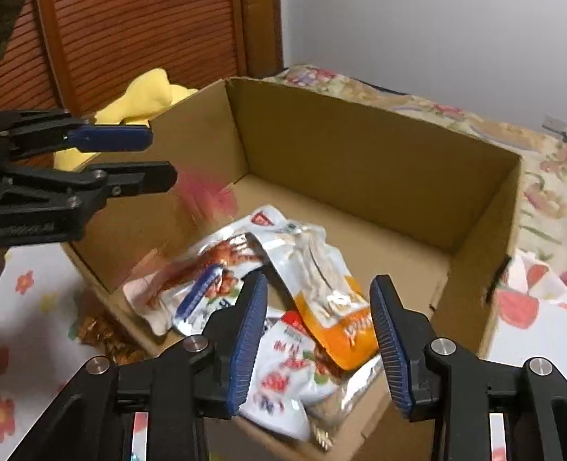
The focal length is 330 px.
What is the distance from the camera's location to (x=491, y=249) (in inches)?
6.79

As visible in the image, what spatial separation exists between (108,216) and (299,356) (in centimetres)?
20.5

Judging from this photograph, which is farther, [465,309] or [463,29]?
[463,29]

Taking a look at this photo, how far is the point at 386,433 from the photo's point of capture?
0.17 m

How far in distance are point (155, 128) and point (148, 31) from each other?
772mm

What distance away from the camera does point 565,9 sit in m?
0.91

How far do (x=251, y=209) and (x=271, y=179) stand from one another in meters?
0.05

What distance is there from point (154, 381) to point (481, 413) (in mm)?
72

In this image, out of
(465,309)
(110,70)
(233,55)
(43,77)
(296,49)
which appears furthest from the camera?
(296,49)

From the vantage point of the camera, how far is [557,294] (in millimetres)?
359

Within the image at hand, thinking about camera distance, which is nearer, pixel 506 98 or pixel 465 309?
pixel 465 309

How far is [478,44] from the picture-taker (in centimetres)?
136.3

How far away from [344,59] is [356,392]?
7.050ft

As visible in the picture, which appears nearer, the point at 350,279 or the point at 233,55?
the point at 350,279

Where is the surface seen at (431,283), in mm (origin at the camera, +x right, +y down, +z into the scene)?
(131, 50, 276)

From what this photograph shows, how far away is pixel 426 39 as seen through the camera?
1531 mm

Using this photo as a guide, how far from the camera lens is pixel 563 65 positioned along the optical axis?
1.11m

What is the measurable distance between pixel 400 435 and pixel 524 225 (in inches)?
29.73

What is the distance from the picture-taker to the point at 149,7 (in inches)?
30.25

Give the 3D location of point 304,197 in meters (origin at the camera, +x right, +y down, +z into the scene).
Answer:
(0.024, -0.037, 0.372)

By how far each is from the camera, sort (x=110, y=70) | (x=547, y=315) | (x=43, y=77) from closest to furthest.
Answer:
1. (x=547, y=315)
2. (x=43, y=77)
3. (x=110, y=70)

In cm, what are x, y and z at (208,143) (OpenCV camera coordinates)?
(-8.2, -9.2, 34.8)

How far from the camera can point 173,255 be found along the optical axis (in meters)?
0.33
